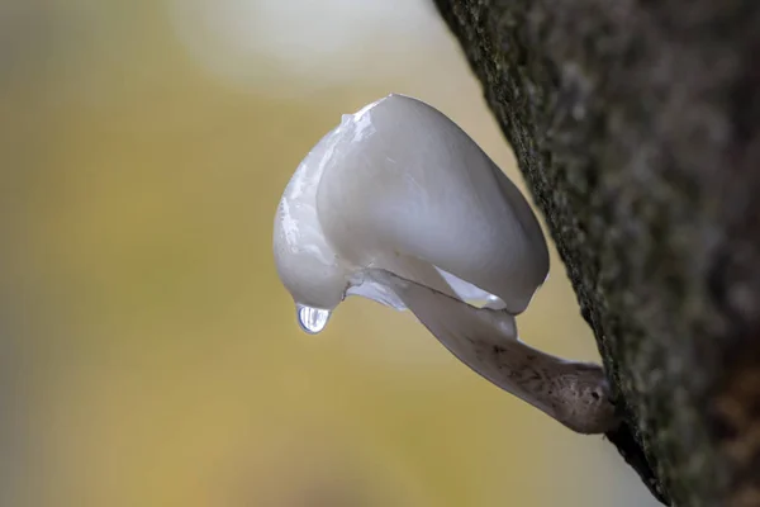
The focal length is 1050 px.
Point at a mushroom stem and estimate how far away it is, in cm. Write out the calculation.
Location: (509, 358)
Edge pixels: (367, 271), (618, 423)
Size in the image = sqrt((618 - 367)^2 + (423 - 271)^2) = 293 px
Physical size ≈ 3.0 cm
Depth = focal length * physical size / size in the image = 1050 * 3.0 / 293 = 10.8 cm
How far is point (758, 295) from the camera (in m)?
0.068
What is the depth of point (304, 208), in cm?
10.3
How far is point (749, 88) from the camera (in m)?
0.067
